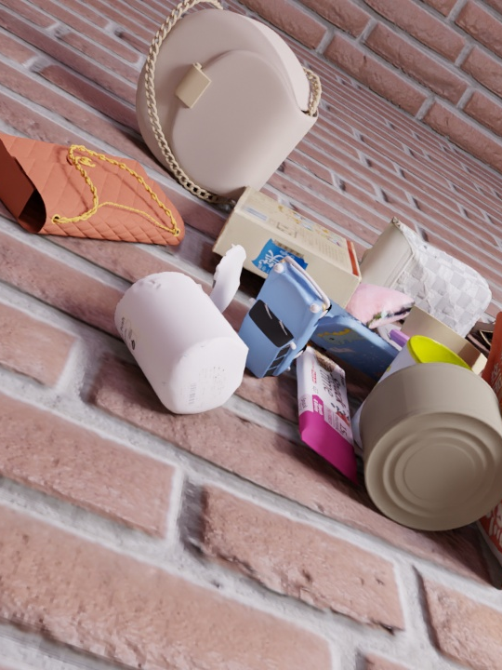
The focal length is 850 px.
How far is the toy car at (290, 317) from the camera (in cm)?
74.9
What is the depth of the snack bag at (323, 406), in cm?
79.7
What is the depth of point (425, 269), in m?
1.091
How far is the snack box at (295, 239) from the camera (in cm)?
98.2
